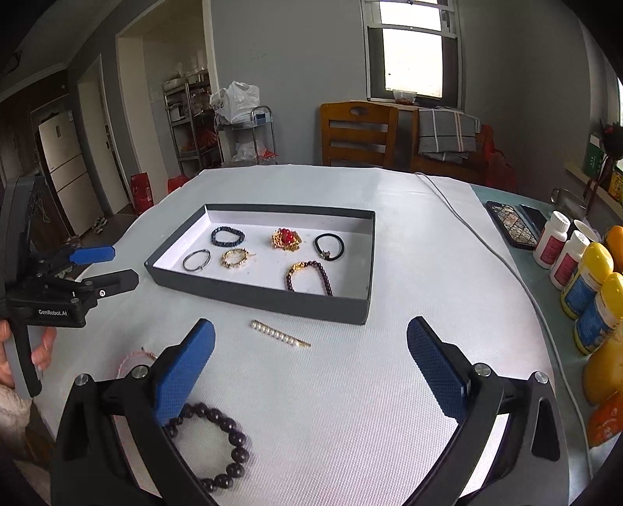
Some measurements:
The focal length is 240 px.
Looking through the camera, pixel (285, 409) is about 7 inches away.
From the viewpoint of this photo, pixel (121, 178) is 93 inches away.
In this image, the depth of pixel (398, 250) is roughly 13 inches.
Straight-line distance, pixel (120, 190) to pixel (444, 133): 140 inches.
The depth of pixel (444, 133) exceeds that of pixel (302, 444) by 29 inches.
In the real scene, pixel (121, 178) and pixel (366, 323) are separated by 138 inches, point to point.
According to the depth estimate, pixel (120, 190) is 96 inches from the camera.
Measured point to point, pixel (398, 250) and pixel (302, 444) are 11 inches apart.
